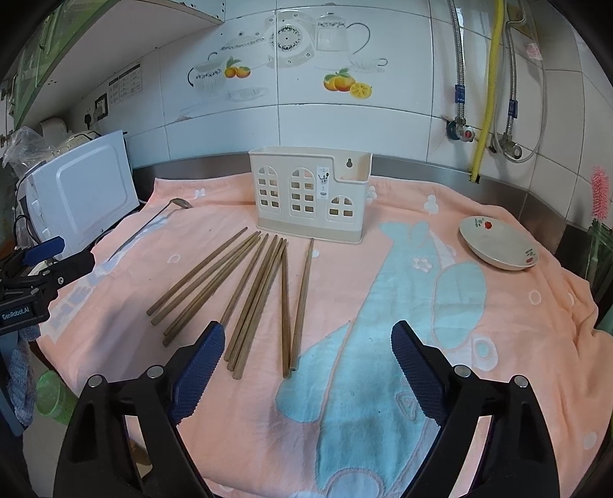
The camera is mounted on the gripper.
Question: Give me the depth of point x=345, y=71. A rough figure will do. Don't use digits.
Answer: thirty-six centimetres

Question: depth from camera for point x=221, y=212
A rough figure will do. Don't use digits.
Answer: forty-eight centimetres

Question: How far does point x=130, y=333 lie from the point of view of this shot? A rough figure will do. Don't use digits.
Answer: twenty-three centimetres

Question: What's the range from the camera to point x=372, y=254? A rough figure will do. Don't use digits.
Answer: thirty-six centimetres

